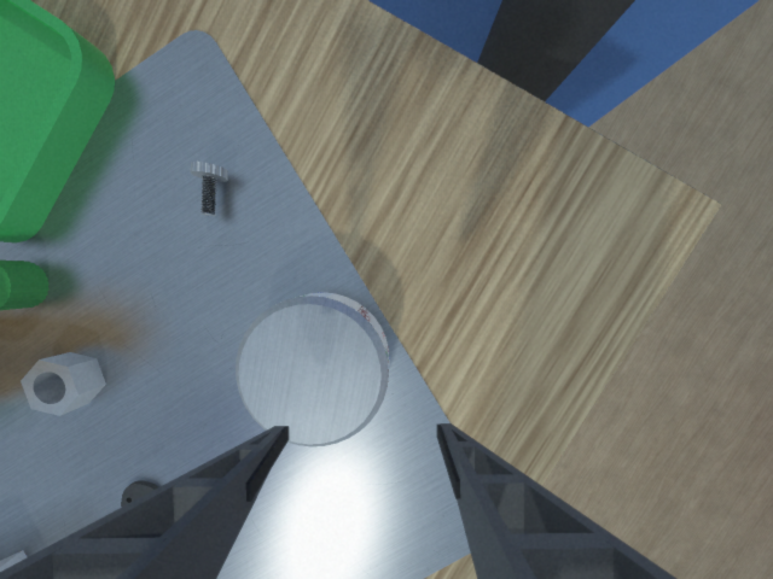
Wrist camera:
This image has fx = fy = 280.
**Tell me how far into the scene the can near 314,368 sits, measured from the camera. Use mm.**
149

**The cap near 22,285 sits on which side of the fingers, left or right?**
left

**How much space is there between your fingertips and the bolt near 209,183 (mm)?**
164

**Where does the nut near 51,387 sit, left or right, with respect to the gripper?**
left

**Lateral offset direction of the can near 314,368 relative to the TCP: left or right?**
left

